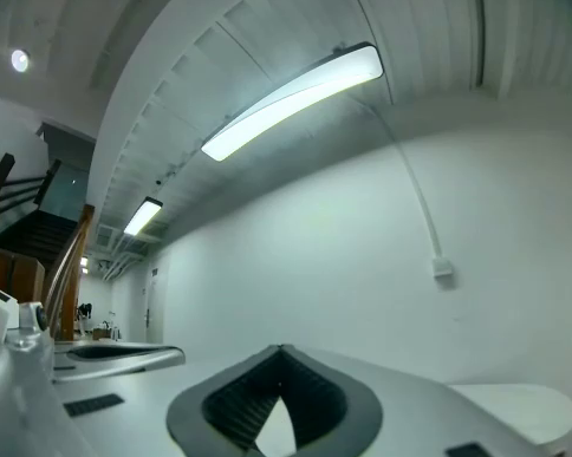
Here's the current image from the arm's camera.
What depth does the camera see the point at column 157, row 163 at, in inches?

About 62.7 in.

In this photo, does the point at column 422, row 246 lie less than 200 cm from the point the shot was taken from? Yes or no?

Yes

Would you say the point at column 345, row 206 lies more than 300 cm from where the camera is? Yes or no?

No

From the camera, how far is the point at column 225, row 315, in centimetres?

I'd say 138.0 cm.

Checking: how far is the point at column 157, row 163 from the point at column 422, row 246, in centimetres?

approx 230.9 cm

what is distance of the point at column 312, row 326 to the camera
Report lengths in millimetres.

962 mm.

